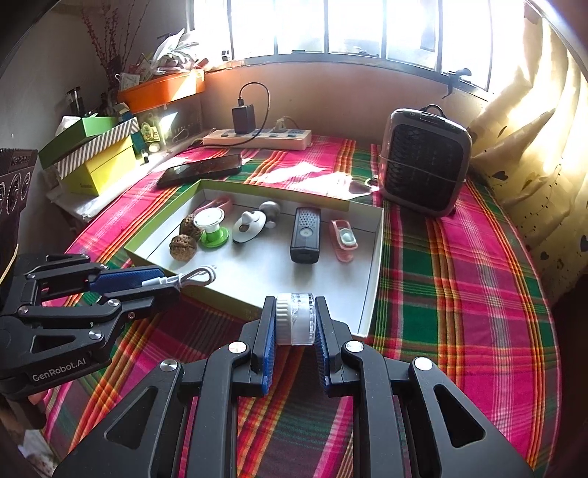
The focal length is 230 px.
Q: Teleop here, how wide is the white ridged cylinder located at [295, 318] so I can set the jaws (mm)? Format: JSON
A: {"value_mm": 18}
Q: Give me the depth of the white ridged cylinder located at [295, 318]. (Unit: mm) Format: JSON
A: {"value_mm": 98}
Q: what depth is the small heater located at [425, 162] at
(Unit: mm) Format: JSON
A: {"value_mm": 225}
